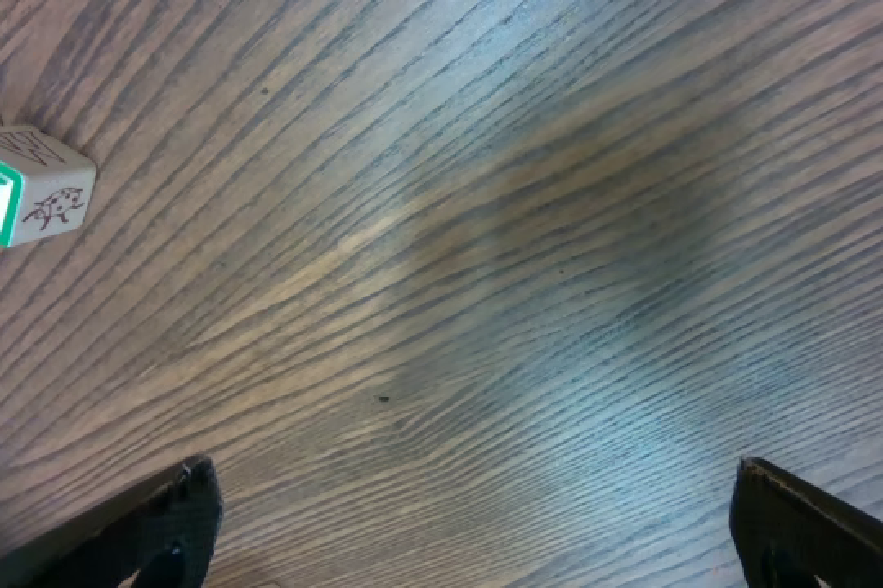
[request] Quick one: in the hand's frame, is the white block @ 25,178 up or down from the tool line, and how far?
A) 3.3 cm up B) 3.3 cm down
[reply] A
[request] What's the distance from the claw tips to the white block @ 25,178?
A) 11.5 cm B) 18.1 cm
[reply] B
